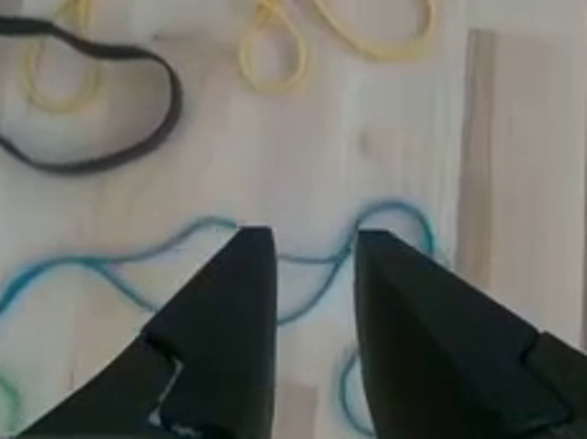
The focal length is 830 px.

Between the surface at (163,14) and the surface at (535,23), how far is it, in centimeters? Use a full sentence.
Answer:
A string stretched from the surface at (535,23) to the surface at (163,14) would measure 14.1cm.
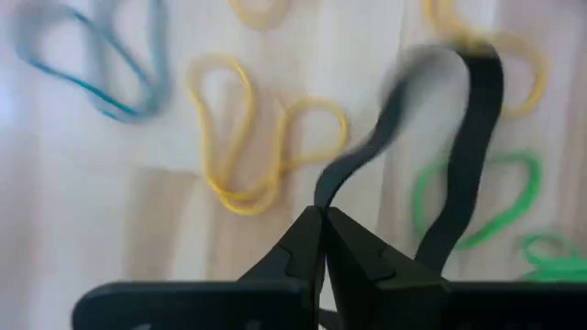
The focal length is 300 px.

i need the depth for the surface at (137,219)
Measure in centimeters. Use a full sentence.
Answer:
The camera is separated from the surface at (137,219) by 15.4cm.
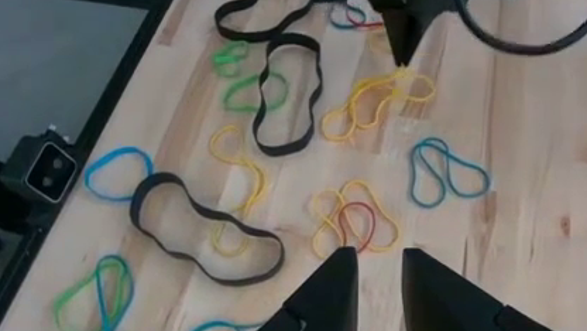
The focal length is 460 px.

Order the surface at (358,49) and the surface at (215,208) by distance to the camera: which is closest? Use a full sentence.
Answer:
Between the surface at (215,208) and the surface at (358,49), the nearer to the camera turns out to be the surface at (215,208).
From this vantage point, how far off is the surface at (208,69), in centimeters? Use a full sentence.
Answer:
From the lens, the surface at (208,69) is about 50.3cm away.
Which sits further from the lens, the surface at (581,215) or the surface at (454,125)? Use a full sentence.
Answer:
Between the surface at (454,125) and the surface at (581,215), the greater distance from the camera belongs to the surface at (454,125).
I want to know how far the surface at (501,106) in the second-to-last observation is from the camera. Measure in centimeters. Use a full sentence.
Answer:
The surface at (501,106) in the second-to-last observation appears at a camera distance of 15.0cm.
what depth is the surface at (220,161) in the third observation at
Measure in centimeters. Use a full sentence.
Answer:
Looking through the camera, the surface at (220,161) in the third observation is about 44.5cm away.
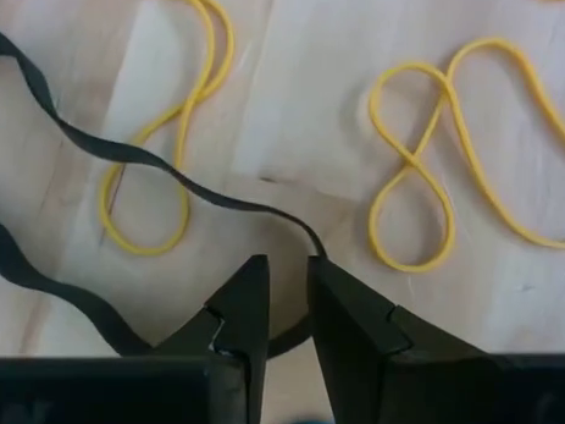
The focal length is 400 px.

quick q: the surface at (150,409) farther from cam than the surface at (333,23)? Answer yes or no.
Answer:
No.
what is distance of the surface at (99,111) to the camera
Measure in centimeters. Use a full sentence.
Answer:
Measured from the camera, the surface at (99,111) is 13.0cm away.
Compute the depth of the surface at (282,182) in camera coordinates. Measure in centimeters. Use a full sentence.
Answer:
The surface at (282,182) lies at roughly 12.8cm from the camera.
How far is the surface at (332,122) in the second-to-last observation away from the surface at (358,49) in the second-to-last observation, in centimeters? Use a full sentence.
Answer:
The Euclidean distance from the surface at (332,122) in the second-to-last observation to the surface at (358,49) in the second-to-last observation measures 9.9cm.
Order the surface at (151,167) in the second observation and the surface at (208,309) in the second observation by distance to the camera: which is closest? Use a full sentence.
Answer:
The nearer to the camera, of the surface at (151,167) in the second observation and the surface at (208,309) in the second observation, is the surface at (208,309) in the second observation.
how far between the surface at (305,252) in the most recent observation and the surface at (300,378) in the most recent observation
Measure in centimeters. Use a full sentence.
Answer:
distance from the surface at (305,252) in the most recent observation to the surface at (300,378) in the most recent observation is roughly 3.8cm
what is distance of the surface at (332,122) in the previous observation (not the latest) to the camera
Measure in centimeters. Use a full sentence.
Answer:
Along the camera's viewing axis, the surface at (332,122) in the previous observation (not the latest) is 45.3cm out.
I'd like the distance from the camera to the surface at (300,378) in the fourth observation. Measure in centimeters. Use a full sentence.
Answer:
As far as I can tell, the surface at (300,378) in the fourth observation is 12.1cm from the camera.
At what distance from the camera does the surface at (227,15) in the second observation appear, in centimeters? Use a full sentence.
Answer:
The range from the camera to the surface at (227,15) in the second observation is 14.8cm.
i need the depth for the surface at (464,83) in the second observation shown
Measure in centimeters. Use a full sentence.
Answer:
In camera coordinates, the surface at (464,83) in the second observation shown has a depth of 15.0cm.
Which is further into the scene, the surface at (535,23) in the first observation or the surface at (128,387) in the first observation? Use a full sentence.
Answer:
Comparing the surface at (128,387) in the first observation and the surface at (535,23) in the first observation, the more distant object is the surface at (535,23) in the first observation.
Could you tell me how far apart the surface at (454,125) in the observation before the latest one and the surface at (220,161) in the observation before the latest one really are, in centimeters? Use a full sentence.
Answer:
A string stretched from the surface at (454,125) in the observation before the latest one to the surface at (220,161) in the observation before the latest one would measure 22.7cm.
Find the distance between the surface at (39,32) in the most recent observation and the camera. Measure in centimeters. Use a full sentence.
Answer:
The surface at (39,32) in the most recent observation lies at roughly 13.3cm from the camera.
